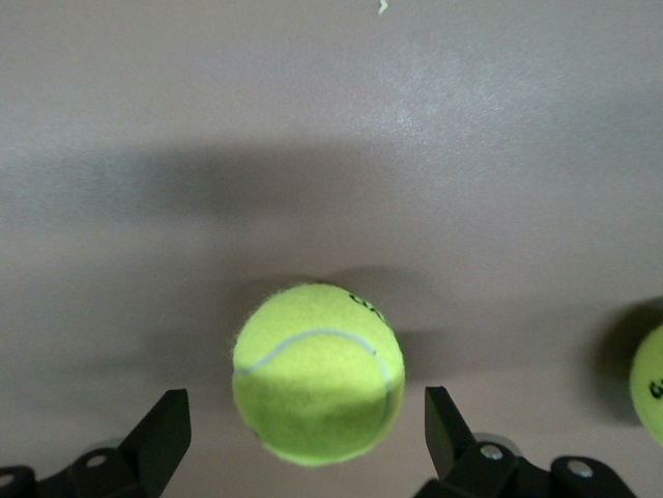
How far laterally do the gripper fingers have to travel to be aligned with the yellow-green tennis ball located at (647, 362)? 13.9 cm to the right
